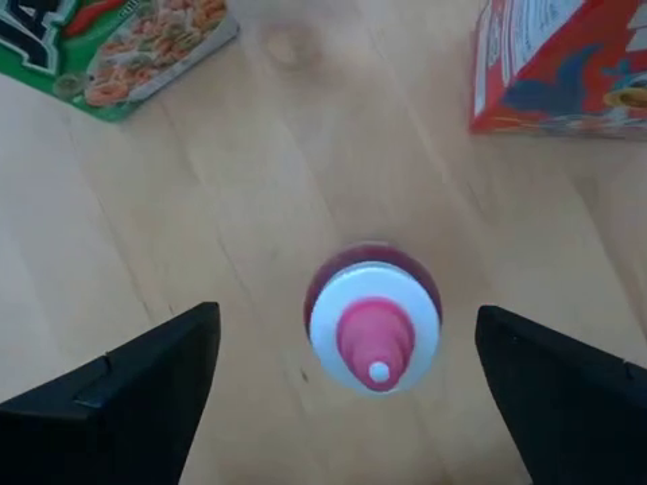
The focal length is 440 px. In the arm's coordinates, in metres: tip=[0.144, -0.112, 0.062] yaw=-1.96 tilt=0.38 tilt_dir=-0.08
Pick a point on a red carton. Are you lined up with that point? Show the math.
Red carton: pixel (596, 68)
Going straight down, the gripper lands at: (346, 323)
Gap right in the image ≈ 0.059 m
Gap up in the image ≈ 0.061 m
Image right, in the arm's axes = (cos(yaw), sin(yaw)) = (cos(-1.96), sin(-1.96)) = (-0.379, -0.925)
Image up, in the arm's axes = (-sin(yaw), cos(yaw)) = (0.925, -0.379)
Move = gap right × image right + gap up × image up = 0.059 × (-0.379, -0.925) + 0.061 × (0.925, -0.379) = (0.034, -0.078) m
New position = tip + move = (0.144, -0.112) + (0.034, -0.078) = (0.178, -0.190) m
Length of the move = √(0.034² + (-0.078)²) = 0.085 m
Lined up (within 0.02 m)? 0.085 ≥ 0.02, so no
